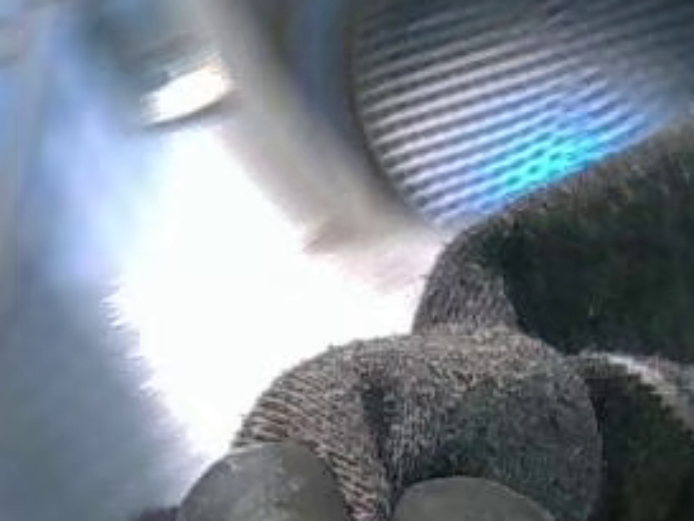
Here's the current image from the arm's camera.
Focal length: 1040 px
How much farther from the viewer is the lit drum seen at (568, 44) than the dark sock seen at (593, 397)? In cm, please. Leave out the unit.
56
Say the depth of the spot at pixel (194, 334). In cm, please. Leave out the unit.
27
How far are the spot at pixel (194, 334) and the lit drum seen at (568, 44) from each other? In cm, please. Leave out the unit.
46
